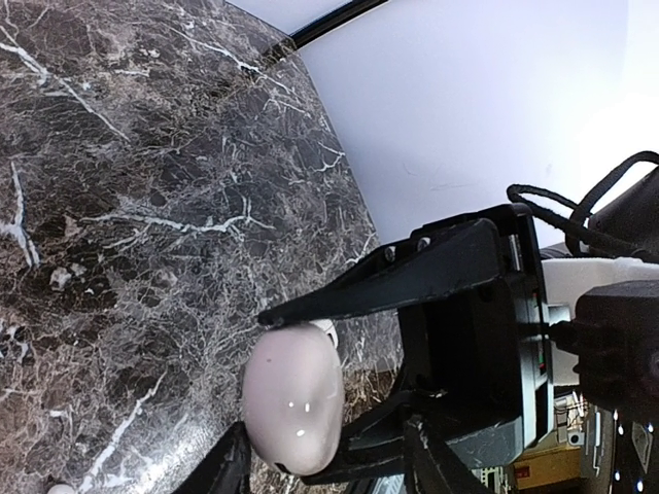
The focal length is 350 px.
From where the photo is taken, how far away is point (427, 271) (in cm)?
10.4

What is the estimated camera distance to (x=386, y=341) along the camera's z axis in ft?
1.941

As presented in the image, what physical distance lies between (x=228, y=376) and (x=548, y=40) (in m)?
0.827

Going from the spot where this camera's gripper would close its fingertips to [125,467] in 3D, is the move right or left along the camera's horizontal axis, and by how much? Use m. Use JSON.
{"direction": "left", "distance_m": 0.125}

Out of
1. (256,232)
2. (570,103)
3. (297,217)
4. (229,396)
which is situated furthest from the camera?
(570,103)

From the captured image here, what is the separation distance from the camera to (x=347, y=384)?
16.99 inches

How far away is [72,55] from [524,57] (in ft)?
2.534

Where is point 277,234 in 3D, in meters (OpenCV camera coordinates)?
(-0.050, -0.017, 0.408)

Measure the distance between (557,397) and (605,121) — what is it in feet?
2.129

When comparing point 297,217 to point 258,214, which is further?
point 297,217

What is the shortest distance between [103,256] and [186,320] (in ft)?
0.270

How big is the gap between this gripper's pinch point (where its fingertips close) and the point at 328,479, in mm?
19

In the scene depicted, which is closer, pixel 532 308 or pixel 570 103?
pixel 532 308

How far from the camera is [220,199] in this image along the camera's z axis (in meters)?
0.339

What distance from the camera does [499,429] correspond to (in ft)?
0.331

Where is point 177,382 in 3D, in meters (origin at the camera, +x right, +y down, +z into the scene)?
(-0.104, 0.097, 0.230)

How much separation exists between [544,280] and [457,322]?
4.1 cm

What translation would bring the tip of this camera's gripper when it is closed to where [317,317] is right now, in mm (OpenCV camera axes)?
(-3, -34, 8)

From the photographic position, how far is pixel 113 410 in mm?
180

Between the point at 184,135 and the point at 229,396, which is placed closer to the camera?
the point at 229,396

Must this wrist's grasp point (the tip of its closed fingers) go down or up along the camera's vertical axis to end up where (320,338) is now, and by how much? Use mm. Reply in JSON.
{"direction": "up", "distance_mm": 28}

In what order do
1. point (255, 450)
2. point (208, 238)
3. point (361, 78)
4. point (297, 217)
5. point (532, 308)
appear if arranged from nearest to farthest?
point (255, 450) < point (532, 308) < point (208, 238) < point (297, 217) < point (361, 78)

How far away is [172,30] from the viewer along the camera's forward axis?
339 mm

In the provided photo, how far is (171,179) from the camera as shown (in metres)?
0.288

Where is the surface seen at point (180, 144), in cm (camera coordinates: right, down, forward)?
(-13.3, -9.9, 30.9)

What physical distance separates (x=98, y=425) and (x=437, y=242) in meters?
0.212

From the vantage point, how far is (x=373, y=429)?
0.126m
